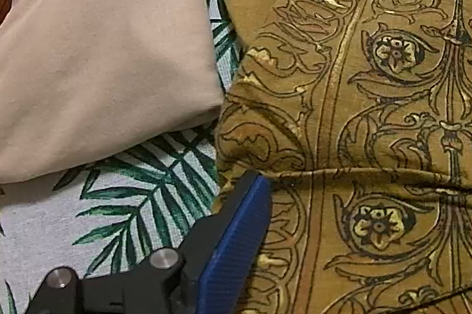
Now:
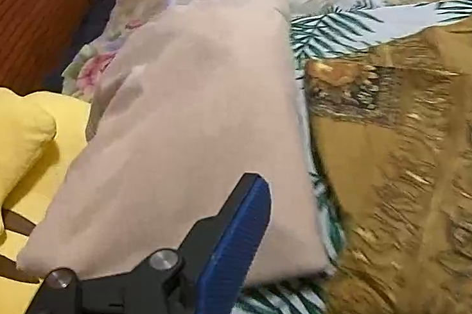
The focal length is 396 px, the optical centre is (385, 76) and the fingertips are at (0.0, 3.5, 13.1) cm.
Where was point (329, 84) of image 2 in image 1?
out of view
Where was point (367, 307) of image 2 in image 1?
[265, 148]
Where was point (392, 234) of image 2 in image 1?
[294, 54]
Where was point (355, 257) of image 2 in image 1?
[246, 82]
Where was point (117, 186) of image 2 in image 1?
[10, 57]
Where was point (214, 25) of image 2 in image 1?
out of view
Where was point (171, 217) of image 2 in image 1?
[55, 73]
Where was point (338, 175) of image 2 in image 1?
[242, 14]
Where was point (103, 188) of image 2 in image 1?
out of view
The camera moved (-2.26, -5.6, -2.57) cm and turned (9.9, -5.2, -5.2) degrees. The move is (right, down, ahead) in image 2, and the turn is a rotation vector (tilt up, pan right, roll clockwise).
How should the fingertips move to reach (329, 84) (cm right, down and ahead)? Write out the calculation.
In image 1: out of view, so can't triangulate
Estimated depth ≈ 24.9 cm
Right of the camera = (x − centre x) × depth ÷ focal length = (329 − 385) × 24.9 ÷ 396 = -3.5 cm
Down from the camera = (y − centre y) × depth ÷ focal length = (84 − 76) × 24.9 ÷ 396 = 0.5 cm
Offset = (right, down, depth) − fingertips = (-3.5, 0.5, 24.9) − (0.0, 3.5, 13.1) = (-3.5, -3.0, 11.8) cm
Between the fingers? no
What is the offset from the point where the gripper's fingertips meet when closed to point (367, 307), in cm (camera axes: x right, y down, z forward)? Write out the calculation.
In image 1: (265, 148)
Lens distortion: too large to triangulate
Estimated depth ≈ 14.3 cm
Right of the camera ≈ -0.8 cm
Down from the camera ≈ 9.6 cm
Offset = (right, down, depth) − fingertips = (-0.8, 9.6, 14.3) − (0.0, 3.5, 13.1) = (-0.8, 6.1, 1.2) cm
Between the fingers? no
